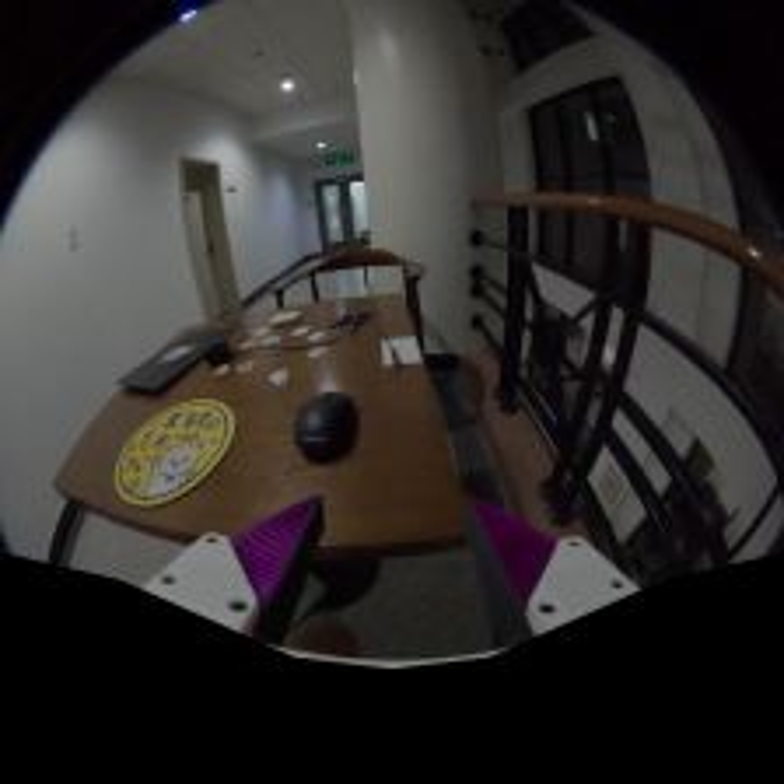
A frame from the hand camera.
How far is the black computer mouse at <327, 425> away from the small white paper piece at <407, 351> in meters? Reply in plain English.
Looks like 0.241 m.
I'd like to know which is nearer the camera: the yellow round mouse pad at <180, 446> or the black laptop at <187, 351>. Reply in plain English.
The yellow round mouse pad is the nearer one.
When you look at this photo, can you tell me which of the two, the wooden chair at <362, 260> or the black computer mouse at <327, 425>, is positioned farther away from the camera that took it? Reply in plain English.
The more distant is the wooden chair.
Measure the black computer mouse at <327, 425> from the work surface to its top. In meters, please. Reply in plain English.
Its top is 0.036 m up.
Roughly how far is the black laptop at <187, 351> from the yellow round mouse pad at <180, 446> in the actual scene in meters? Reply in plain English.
Around 0.373 m.
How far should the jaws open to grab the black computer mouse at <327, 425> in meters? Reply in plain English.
Just about 0.065 m.
